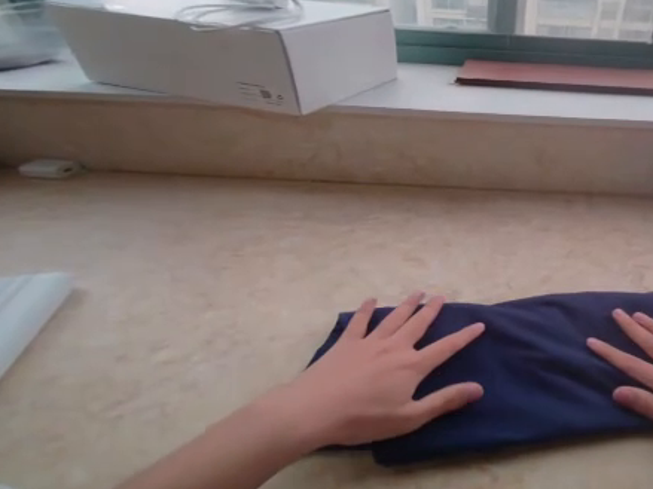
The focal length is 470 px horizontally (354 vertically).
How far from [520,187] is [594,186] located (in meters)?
0.113

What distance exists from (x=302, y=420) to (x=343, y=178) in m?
0.509

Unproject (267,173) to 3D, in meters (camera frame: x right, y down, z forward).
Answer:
(-0.087, -0.149, 0.810)

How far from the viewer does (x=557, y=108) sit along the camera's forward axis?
1.850ft

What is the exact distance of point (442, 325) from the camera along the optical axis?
42.7 centimetres

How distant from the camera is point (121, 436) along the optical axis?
1.526 feet

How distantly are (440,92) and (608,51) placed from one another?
0.324 meters

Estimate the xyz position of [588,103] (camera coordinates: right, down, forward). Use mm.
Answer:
(347, -260, 564)

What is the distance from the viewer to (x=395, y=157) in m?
0.693

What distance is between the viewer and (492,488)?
0.342m

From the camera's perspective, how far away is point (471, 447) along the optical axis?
0.366 m

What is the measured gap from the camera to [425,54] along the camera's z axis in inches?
28.33

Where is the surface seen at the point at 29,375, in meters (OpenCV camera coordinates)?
(-0.231, 0.139, 0.551)

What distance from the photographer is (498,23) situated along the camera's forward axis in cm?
71.2

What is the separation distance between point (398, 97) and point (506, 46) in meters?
0.249

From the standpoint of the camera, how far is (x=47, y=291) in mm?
614
